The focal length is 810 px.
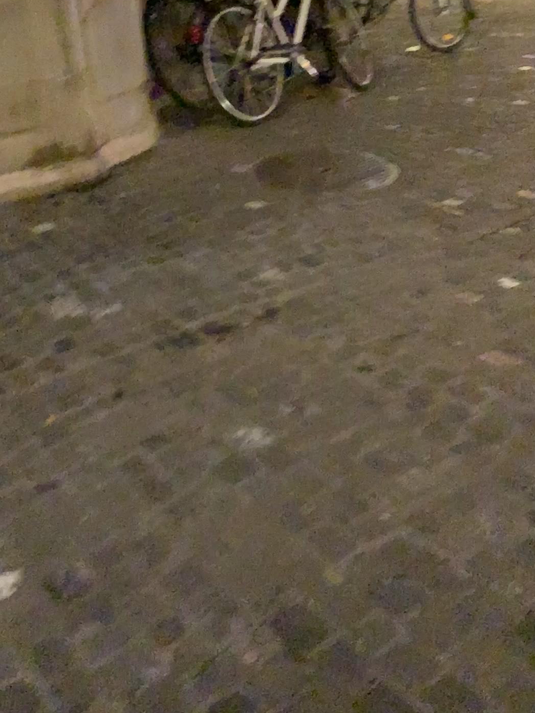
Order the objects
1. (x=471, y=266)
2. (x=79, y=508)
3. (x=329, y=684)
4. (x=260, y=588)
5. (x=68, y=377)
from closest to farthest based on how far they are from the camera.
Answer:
1. (x=329, y=684)
2. (x=260, y=588)
3. (x=79, y=508)
4. (x=68, y=377)
5. (x=471, y=266)

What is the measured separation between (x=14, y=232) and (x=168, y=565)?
6.64ft

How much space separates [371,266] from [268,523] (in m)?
1.47

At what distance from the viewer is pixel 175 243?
3.24 metres

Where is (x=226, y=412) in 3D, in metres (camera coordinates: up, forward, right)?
(-0.15, 2.24, -0.11)

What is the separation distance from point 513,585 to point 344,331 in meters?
1.12

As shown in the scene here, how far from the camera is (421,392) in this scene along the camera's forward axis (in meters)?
2.30

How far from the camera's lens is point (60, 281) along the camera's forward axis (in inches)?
115

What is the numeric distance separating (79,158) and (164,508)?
7.90ft

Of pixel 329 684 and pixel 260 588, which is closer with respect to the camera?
pixel 329 684

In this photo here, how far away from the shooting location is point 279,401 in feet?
7.50

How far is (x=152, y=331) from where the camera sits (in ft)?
8.65

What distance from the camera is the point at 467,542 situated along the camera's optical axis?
1.78 meters

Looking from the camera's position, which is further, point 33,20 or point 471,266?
point 33,20

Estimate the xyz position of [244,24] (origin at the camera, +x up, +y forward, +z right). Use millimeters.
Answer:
(1997, 4797, -134)

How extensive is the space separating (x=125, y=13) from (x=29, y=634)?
11.3 ft

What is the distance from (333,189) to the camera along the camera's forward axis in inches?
150

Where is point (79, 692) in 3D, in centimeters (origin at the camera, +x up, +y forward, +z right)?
(-59, 146, -33)

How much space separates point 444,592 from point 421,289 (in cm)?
144

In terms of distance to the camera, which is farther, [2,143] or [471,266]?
[2,143]

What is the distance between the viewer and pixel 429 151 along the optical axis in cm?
431

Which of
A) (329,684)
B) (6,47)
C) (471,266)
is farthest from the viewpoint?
(6,47)

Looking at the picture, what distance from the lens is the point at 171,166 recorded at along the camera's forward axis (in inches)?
158
